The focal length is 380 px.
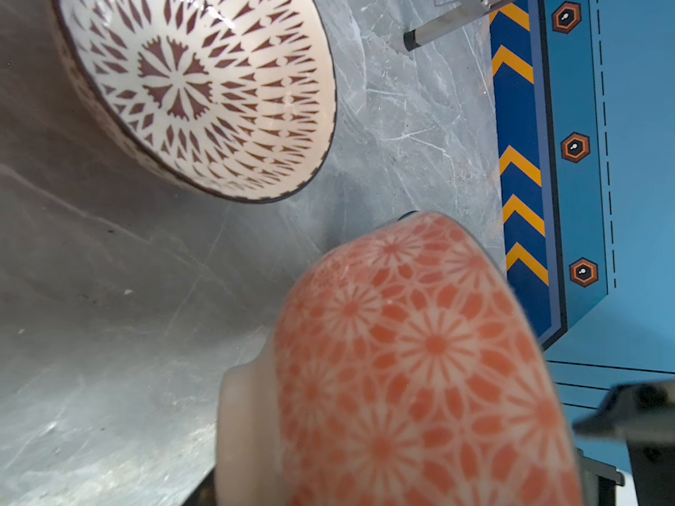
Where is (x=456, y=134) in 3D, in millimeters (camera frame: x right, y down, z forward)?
(151, -140, 461)

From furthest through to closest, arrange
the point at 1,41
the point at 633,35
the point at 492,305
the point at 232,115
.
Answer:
the point at 633,35 > the point at 232,115 > the point at 1,41 > the point at 492,305

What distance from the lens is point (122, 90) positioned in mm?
167

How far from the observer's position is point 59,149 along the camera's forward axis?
6.24 inches

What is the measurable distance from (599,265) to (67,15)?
2.234 ft

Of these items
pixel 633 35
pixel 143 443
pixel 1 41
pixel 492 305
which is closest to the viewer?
pixel 492 305

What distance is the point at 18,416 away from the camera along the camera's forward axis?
146mm

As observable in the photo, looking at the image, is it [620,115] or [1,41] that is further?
[620,115]

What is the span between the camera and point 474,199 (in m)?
0.498

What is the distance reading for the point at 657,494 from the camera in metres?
0.151

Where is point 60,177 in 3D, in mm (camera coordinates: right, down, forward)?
(-104, -27, 158)

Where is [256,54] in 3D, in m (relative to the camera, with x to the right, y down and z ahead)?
(-0.040, -0.095, 0.200)

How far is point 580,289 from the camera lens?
58.9cm

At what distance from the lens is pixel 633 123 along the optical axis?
52.4 centimetres

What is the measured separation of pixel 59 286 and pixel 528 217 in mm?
657

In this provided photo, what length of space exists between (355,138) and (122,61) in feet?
0.551

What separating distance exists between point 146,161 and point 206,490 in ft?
0.331

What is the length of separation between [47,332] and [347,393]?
0.464ft

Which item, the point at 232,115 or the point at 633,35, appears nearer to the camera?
the point at 232,115

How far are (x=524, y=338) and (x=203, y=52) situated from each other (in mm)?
196

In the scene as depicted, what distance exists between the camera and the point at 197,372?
19.3cm

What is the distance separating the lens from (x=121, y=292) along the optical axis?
0.562 feet

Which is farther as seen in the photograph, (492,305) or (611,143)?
(611,143)
